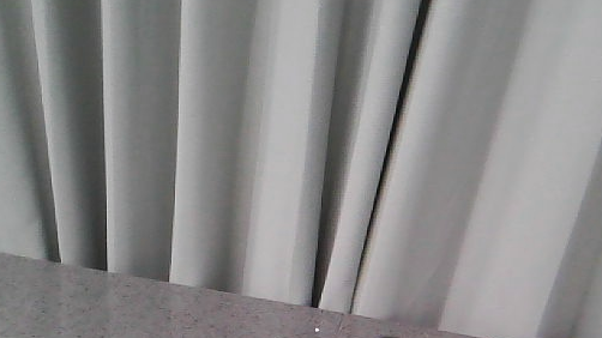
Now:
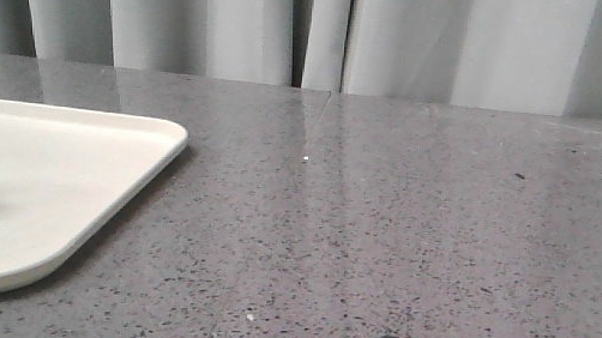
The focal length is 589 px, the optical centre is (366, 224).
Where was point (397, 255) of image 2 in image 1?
out of view
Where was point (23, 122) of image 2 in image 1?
out of view
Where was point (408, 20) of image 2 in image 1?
[408, 264]
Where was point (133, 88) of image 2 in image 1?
[185, 315]
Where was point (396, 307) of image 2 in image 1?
out of view
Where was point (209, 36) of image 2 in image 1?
[248, 260]
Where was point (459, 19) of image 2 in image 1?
[451, 260]
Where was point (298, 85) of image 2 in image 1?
[316, 301]
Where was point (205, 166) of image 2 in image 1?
out of view
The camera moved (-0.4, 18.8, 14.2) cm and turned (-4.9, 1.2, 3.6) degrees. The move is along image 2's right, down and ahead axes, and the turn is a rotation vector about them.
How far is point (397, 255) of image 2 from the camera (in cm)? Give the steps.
In image 1: out of view, so can't triangulate
Depth by eye ≈ 32.3 cm
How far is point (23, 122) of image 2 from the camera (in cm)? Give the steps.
In image 1: out of view, so can't triangulate
Depth by eye ≈ 43.5 cm
